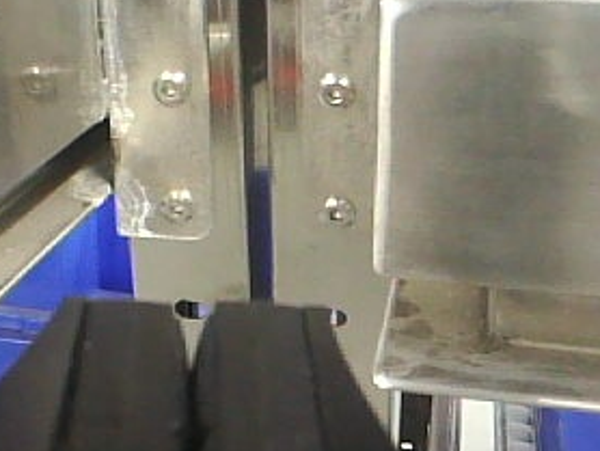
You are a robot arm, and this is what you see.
> What distance separates the spot at pixel column 510, row 260 from the camera (cm)? Number only.
25
> Along the viewing direction, how far away is the spot at pixel column 475, row 180 (cm)? Number only.
24
> I want to know how far the spot at pixel column 333, row 126 is from the camera. Give it in cm. Number only.
38
> Which has the lower depth value, the spot at pixel column 387, row 335 or the spot at pixel column 538, row 234?
spot at pixel column 538, row 234
> the camera and the spot at pixel column 137, row 65 less than 70 cm apart? Yes or no?
Yes
> The spot at pixel column 555, row 11 is less than 51 cm from camera, true? Yes or no?
Yes
